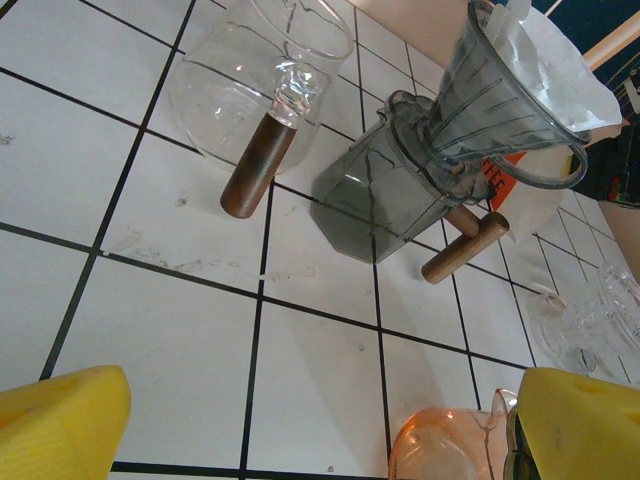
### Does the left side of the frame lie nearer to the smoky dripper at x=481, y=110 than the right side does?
No.

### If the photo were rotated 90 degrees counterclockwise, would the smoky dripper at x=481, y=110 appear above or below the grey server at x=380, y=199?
Above.

